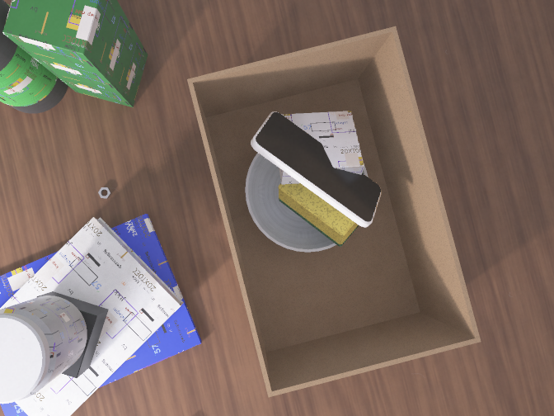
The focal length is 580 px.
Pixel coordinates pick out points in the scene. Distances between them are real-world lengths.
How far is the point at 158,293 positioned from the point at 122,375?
0.374 feet

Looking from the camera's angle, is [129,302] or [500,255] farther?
[500,255]

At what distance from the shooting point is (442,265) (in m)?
0.572

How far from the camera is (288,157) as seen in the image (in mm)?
563

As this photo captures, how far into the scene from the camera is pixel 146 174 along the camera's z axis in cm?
69.2

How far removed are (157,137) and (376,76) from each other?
26.8cm

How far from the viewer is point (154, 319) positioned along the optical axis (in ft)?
2.112

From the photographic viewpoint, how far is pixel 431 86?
714 mm

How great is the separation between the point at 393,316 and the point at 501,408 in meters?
0.169

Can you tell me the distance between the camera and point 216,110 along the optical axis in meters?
0.670

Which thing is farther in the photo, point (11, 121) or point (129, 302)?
point (11, 121)

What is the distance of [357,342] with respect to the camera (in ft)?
2.047

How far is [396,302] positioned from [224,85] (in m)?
0.332

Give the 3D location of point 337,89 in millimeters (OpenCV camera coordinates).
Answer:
(73, -144, 705)

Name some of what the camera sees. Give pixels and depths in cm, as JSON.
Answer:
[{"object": "box", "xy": [82, 44], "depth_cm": 48.2}, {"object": "phone", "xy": [316, 168], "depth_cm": 57.5}, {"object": "jar", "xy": [21, 348], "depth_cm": 46.8}]

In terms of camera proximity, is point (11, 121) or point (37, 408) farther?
point (11, 121)

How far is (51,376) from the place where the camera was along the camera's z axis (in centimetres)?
49.2

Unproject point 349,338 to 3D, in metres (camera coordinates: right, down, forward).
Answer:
(0.081, 0.147, 0.656)
